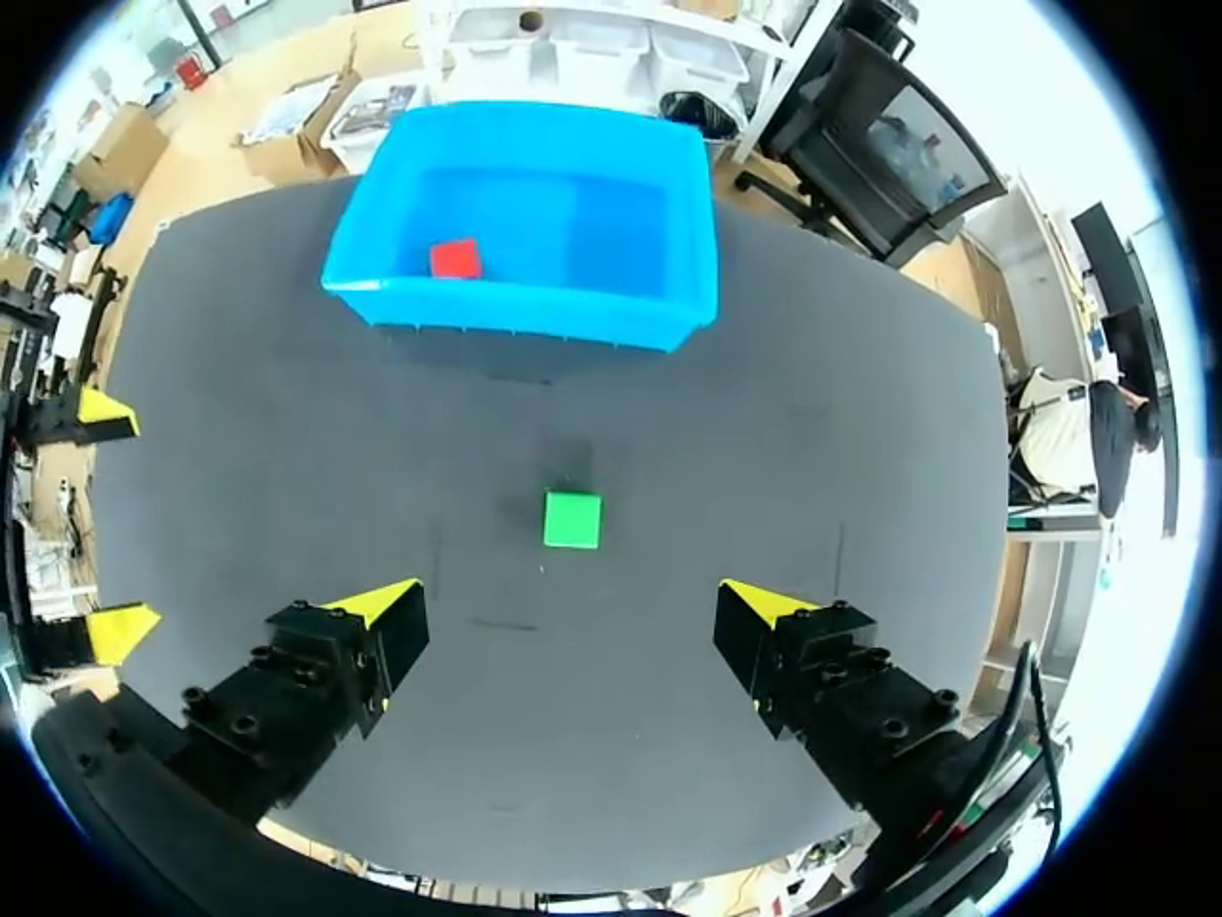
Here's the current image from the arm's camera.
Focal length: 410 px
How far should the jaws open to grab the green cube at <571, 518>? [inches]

Maybe 1.3 in.

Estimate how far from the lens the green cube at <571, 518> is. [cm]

Roughly 21.8 cm from the viewpoint.

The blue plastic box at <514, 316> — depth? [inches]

8.9 in from the camera.

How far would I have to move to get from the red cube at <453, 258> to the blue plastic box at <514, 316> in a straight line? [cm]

approx 5.9 cm

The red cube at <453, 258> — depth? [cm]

22.6 cm or so.

